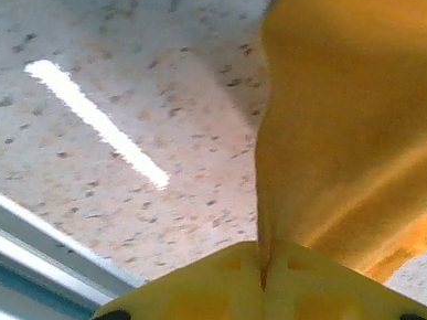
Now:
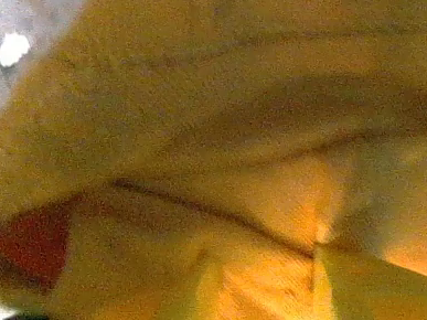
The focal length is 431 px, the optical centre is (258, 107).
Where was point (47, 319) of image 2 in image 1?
on the gripper
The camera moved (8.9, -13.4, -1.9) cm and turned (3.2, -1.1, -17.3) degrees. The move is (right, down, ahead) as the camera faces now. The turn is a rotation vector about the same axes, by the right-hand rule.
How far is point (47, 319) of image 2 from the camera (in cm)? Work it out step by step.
Match in image 1: it moves with the camera, so can't triangulate
Estimated depth ~ 6.2 cm
